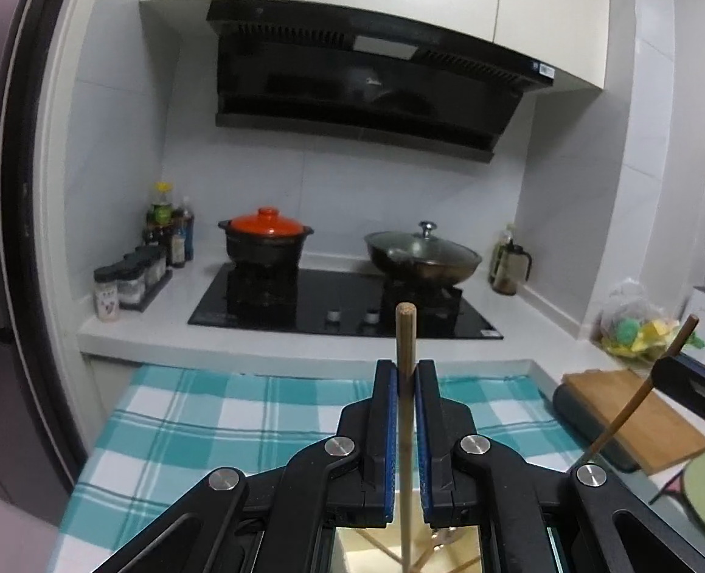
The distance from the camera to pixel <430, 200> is 1227 mm.
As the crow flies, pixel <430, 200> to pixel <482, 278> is 360 mm.
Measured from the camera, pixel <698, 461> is 387 mm away.
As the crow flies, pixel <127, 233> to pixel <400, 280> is 745 mm.
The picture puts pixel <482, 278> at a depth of 1337 mm.
